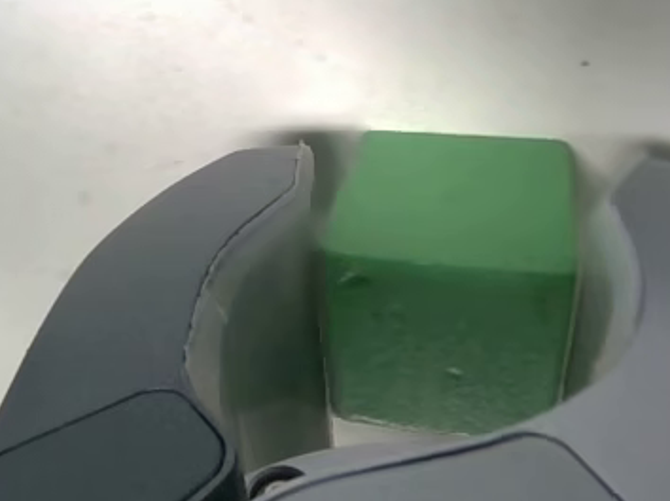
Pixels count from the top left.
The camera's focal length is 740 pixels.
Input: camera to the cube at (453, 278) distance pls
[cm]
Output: Roughly 11.2 cm from the viewpoint.
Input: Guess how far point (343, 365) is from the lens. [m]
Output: I'd estimate 0.125 m.
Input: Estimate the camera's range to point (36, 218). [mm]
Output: Estimated at 181 mm.
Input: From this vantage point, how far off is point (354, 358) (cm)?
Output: Approximately 12.3 cm.
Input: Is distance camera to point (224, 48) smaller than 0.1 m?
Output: No.
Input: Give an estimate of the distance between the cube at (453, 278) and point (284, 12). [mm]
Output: About 59 mm apart.
